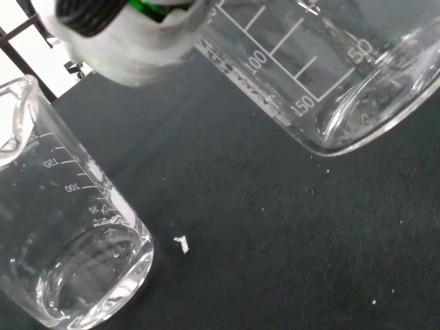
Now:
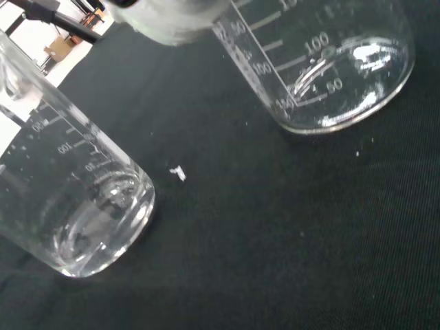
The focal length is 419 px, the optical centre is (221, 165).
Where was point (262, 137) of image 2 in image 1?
[276, 233]
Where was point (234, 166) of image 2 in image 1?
[240, 257]
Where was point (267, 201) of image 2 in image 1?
[266, 317]
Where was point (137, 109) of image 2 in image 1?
[156, 142]
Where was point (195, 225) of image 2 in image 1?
[187, 315]
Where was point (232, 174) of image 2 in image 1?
[237, 266]
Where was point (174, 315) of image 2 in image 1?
out of view
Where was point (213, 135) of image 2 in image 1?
[226, 208]
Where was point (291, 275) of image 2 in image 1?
out of view
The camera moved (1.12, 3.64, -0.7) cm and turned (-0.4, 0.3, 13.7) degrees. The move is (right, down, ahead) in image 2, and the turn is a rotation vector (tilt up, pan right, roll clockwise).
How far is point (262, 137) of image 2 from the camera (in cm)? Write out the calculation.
Match in image 1: (276, 233)
Lens distortion: small
Without the rotation = (276, 233) rotated by (0.4, -0.3, -13.7) degrees = (288, 215)
Parallax in y = 215 − 137 = 78 px
Pixels from centre = 215 − 165 = 50 px
Depth = (focal length × move down − pixels from centre × move ahead) ÷ parallax = (419 × 3.64 − 50 × (-0.7)) ÷ 78 = (1525.16 − (-35)) ÷ 78 = 1560.16 ÷ 78 = 20.0 cm
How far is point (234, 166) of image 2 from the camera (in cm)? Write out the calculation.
Match in image 1: (240, 257)
Lens distortion: small
Without the rotation = (240, 257) rotated by (0.4, -0.3, -13.7) degrees = (259, 247)
Parallax in y = 247 − 166 = 81 px
Pixels from centre = 247 − 165 = 82 px
Depth = (focal length × move down − pixels from centre × move ahead) ÷ parallax = (419 × 3.64 − 82 × (-0.7)) ÷ 81 = (1525.16 − (-57.4)) ÷ 81 = 1582.56 ÷ 81 = 19.5 cm
